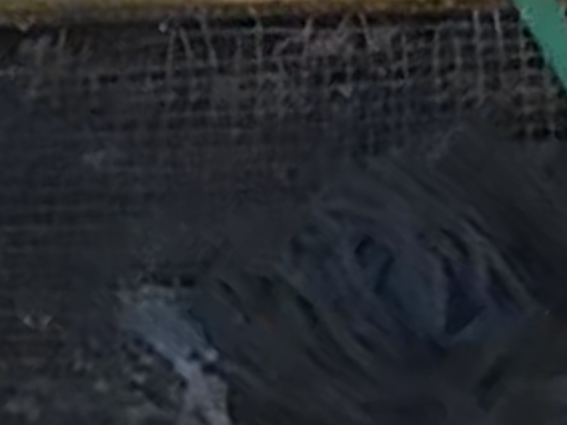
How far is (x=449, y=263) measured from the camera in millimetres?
649

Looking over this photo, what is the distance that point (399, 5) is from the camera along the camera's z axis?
823mm

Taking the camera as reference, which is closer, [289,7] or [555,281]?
[555,281]

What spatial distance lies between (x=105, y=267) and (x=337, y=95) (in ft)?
0.538

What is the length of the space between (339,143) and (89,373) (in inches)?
7.25

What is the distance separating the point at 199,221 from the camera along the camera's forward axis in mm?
736

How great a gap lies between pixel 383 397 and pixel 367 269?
6.2 cm

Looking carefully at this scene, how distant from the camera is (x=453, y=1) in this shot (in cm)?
82.0

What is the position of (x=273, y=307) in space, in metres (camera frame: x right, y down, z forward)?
(-0.004, 0.040, 0.641)

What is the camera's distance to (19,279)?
702 millimetres

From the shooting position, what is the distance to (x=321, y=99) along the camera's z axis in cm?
78.9

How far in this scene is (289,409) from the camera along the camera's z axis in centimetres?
61.6

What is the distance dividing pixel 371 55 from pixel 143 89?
0.407 ft

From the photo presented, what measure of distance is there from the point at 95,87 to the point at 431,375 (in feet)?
0.884

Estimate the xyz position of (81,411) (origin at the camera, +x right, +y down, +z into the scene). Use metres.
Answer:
(-0.089, 0.088, 0.676)

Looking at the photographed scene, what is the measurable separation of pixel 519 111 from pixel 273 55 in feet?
0.447

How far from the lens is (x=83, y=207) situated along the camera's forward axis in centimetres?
73.2

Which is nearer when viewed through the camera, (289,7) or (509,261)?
(509,261)

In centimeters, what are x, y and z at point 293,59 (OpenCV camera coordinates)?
(0.5, -8.3, 80.6)

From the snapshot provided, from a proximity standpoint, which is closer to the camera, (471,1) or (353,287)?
(353,287)

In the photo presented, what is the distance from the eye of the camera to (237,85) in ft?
2.601
